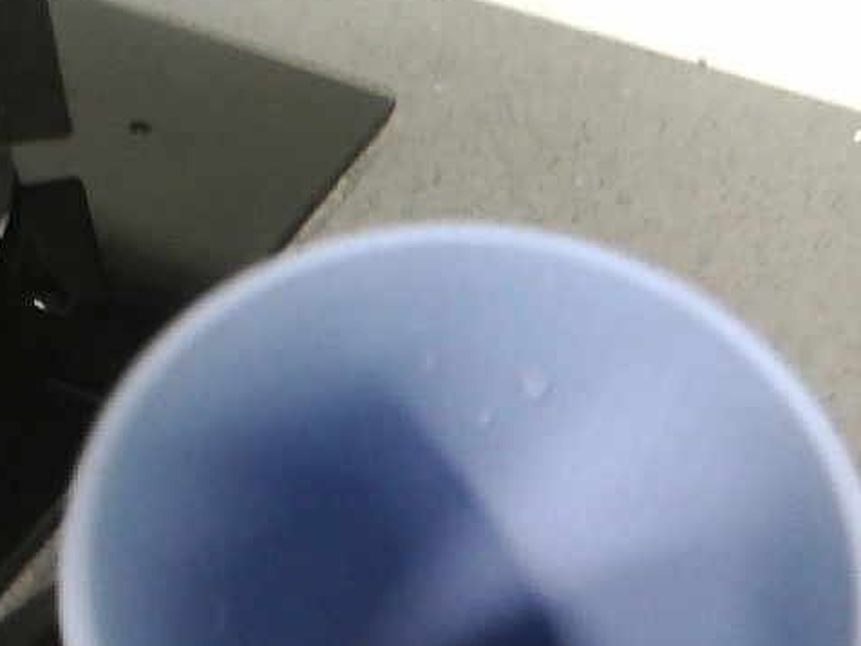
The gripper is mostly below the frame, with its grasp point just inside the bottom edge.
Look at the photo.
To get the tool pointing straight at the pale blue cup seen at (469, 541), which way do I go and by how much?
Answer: Roughly 0.5 centimeters right and 0.2 centimeters up.
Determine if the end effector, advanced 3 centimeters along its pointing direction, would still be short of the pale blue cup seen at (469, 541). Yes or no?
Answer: No
